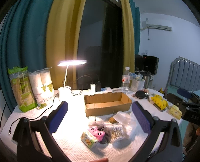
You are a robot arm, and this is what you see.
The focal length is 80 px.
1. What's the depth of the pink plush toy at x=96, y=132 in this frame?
Roughly 24.6cm.
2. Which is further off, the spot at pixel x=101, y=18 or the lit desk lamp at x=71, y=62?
The spot at pixel x=101, y=18.
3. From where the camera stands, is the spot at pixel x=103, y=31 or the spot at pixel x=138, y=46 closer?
The spot at pixel x=103, y=31.
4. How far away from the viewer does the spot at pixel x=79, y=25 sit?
Roughly 52.2cm.
